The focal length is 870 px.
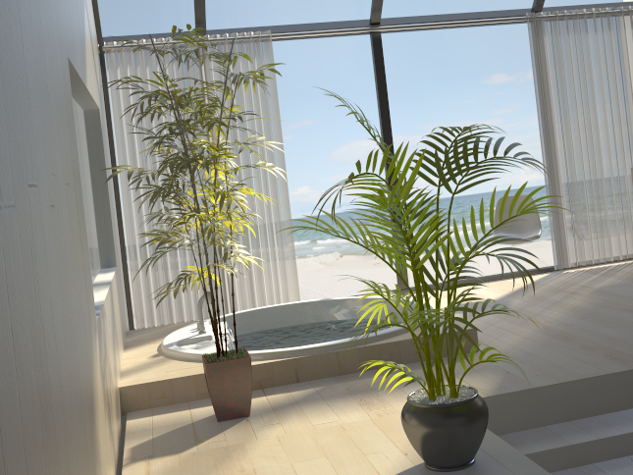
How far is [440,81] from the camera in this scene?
55.6ft

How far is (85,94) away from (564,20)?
405cm

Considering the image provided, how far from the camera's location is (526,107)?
16867mm

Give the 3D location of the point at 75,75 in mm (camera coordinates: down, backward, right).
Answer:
(-689, -3703, -1020)

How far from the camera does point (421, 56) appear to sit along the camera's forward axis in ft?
55.5

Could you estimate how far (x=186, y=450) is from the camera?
3565mm

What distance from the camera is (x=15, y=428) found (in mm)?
1356

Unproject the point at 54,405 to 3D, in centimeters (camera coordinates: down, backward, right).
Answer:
(34, -183, -53)

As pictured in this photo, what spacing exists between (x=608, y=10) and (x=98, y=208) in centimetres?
444

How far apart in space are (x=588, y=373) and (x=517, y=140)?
44.5 feet

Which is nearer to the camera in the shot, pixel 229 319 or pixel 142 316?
pixel 229 319

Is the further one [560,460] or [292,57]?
[292,57]

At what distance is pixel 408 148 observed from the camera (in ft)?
56.0

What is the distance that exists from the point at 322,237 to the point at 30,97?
1518cm

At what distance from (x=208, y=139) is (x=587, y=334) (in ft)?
9.94

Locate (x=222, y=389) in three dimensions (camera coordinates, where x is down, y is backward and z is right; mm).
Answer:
(653, -3886, -405)

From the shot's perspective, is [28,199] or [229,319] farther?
[229,319]

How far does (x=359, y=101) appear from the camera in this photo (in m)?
17.0

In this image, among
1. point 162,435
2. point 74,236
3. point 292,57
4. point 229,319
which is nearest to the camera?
point 74,236

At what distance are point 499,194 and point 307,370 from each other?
1326 centimetres

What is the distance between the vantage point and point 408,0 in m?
16.8

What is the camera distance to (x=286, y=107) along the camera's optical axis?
16847 millimetres

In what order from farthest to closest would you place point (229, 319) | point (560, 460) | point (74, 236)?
point (229, 319)
point (560, 460)
point (74, 236)
